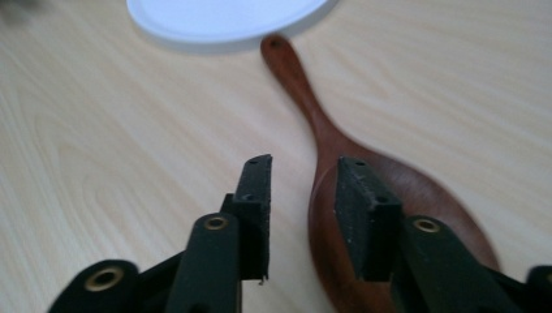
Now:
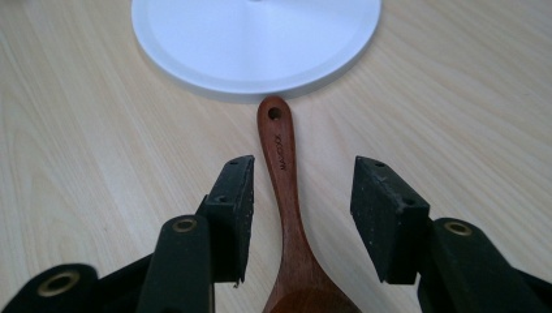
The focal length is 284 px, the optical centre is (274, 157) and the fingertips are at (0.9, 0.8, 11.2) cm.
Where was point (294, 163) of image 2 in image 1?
[304, 76]
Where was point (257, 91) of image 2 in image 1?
[253, 34]
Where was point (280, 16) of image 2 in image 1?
out of view
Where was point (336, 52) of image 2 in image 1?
out of view
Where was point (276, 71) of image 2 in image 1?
[265, 15]
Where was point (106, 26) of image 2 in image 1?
[105, 26]
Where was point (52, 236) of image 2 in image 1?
[87, 189]
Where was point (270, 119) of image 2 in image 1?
[272, 48]
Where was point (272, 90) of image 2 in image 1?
[267, 30]
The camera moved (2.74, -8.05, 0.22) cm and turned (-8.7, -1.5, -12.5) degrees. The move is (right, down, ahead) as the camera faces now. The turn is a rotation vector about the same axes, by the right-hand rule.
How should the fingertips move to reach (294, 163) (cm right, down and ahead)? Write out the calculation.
Match in image 1: (304, 76)
Lens distortion: small
Without the rotation = (304, 76) rotated by (8.7, 1.5, 12.5) degrees = (336, 37)
Shift in y = 37 - 163 = -126 px
Pixels from centre = 37 - 157 = -120 px
Depth = (focal length * move down - pixels from centre * move ahead) / shift = (284 * (-8.05) - (-120) * 0.22) / (-126) = (-2286.2 - (-26.4)) / (-126) = -2259.8 / (-126) = 17.9 cm
Right of the camera = (x - centre x) * depth / focal length = (294 - 274) * 17.9 / 284 = 1.3 cm
Down from the camera = (y - centre y) * depth / focal length = (163 - 157) * 17.9 / 284 = 0.4 cm
Offset = (right, down, depth) - fingertips = (1.3, 0.4, 17.9) - (0.9, 0.8, 11.2) = (0.4, -0.4, 6.7) cm
Between the fingers? no
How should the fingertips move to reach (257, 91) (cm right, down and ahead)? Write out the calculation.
Match in image 1: (253, 34)
Lens distortion: small
Without the rotation = (253, 34) rotated by (8.7, 1.5, 12.5) degrees = (293, -22)
Shift in y = -22 - 91 = -113 px
Pixels from centre = -22 - 157 = -179 px
Depth = (focal length * move down - pixels from centre * move ahead) / shift = (284 * (-8.05) - (-179) * 0.22) / (-113) = (-2286.2 - (-39.38)) / (-113) = -2246.82 / (-113) = 19.9 cm
Right of the camera = (x - centre x) * depth / focal length = (257 - 274) * 19.9 / 284 = -1.2 cm
Down from the camera = (y - centre y) * depth / focal length = (91 - 157) * 19.9 / 284 = -4.6 cm
Offset = (right, down, depth) - fingertips = (-1.2, -4.6, 19.9) - (0.9, 0.8, 11.2) = (-2.1, -5.4, 8.7) cm
Between the fingers? no
